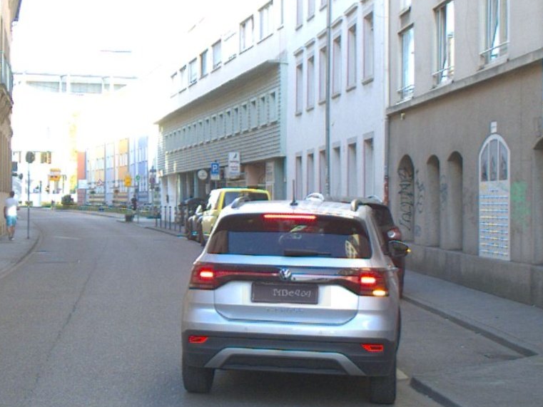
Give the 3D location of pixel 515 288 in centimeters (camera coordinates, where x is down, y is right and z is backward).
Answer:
(128, 383, -1869)

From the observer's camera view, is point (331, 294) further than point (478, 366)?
No

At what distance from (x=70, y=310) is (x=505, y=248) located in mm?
7515

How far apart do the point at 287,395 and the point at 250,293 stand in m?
0.90

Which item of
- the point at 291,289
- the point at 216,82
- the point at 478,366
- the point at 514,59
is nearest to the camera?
the point at 291,289

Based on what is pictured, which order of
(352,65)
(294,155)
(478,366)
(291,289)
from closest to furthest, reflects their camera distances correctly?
(291,289) → (478,366) → (352,65) → (294,155)

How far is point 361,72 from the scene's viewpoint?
31377mm

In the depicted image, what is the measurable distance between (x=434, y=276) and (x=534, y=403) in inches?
531

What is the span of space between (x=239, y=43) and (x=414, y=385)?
142 feet

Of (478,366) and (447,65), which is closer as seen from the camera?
(478,366)

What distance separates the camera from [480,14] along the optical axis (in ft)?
67.4

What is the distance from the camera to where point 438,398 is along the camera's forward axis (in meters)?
9.53

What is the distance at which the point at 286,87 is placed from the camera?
4358cm

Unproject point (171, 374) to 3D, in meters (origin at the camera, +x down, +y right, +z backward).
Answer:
(1.37, -0.84, -9.68)

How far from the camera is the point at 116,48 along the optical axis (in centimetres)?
5557

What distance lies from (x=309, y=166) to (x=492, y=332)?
25010 mm

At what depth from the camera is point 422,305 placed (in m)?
17.8

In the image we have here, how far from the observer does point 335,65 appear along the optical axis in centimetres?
3525

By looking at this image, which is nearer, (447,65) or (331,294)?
(331,294)

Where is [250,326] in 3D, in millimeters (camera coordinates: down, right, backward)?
(896, -164, -8785)

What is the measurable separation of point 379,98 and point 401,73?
210 centimetres

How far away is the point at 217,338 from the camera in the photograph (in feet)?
29.1

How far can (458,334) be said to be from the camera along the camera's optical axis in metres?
14.1
